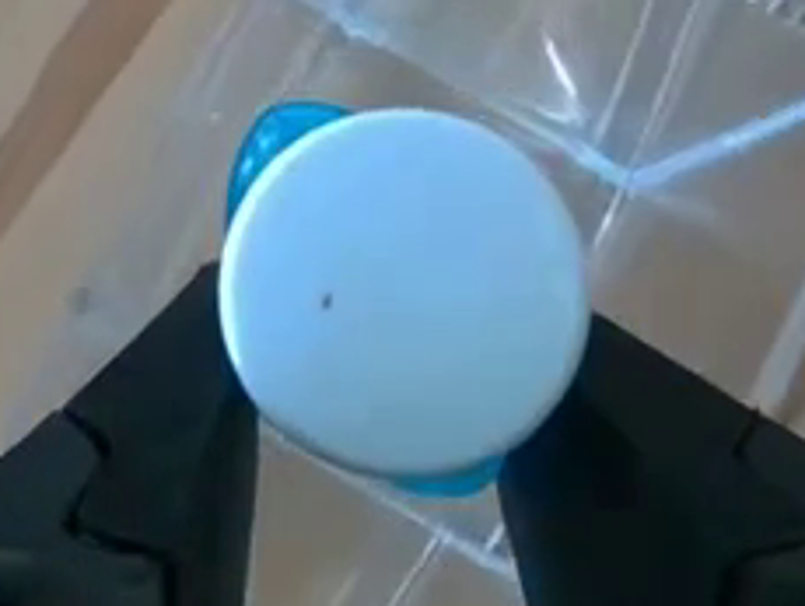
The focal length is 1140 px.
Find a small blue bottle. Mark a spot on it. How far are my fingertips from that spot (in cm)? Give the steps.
Where the fingertips would meet: pixel (368, 344), depth ≈ 11.0 cm
Small blue bottle: pixel (400, 295), depth ≈ 7.1 cm
Forward = object depth - fingertip depth = 7.1 - 11.0 = -3.9 cm
Right of the fingertips ≈ -0.2 cm
Down from the fingertips ≈ -1.0 cm
Straight-line distance = √(forward² + right² + down²) = √((-3.9)² + (-0.2)² + (-1.0)²) = 4.0 cm
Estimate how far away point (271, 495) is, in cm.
17.8
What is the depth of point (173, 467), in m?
0.068
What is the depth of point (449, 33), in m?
0.195
